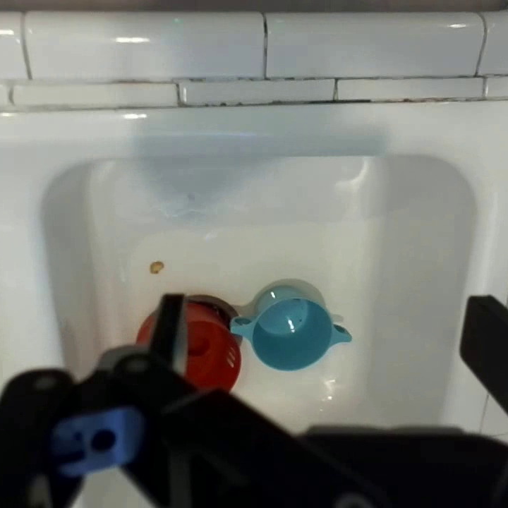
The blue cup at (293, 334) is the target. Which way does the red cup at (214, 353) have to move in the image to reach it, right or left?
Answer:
right
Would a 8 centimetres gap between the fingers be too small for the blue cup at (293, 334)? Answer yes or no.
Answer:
yes
